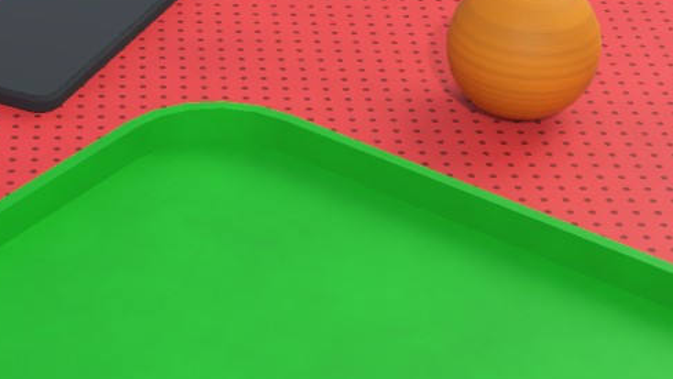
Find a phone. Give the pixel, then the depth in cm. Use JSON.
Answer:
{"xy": [65, 22], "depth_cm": 85.9}

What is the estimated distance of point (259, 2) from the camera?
90.8 centimetres

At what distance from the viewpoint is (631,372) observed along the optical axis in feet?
2.208

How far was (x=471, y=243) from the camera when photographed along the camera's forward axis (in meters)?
0.736

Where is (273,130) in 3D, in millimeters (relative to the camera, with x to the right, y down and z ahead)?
(-26, -24, 781)

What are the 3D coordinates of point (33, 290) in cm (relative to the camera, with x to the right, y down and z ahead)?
(-11.1, 3.7, 68.9)

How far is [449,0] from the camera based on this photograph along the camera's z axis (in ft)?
3.027

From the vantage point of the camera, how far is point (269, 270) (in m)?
0.710

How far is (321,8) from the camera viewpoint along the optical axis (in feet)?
2.972

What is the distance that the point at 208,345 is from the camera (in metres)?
0.668

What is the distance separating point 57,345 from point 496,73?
0.235 metres

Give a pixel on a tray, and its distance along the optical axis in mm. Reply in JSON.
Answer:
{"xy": [340, 359], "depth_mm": 667}

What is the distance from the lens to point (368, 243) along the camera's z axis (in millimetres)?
731
